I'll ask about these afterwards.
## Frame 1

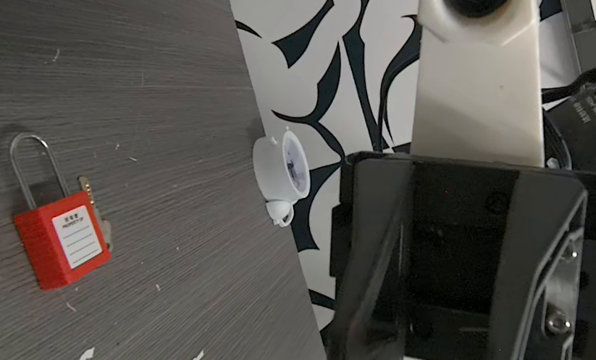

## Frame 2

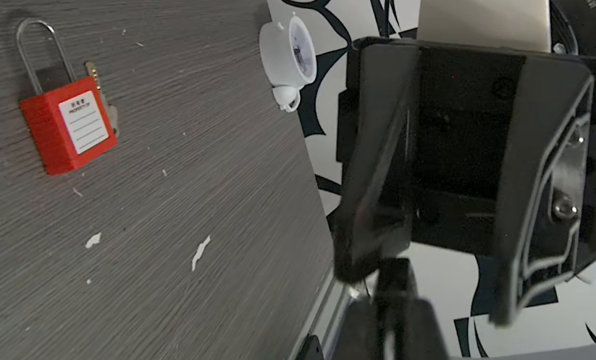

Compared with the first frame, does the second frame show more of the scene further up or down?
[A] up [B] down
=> [B]
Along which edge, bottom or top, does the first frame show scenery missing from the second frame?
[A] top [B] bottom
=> [A]
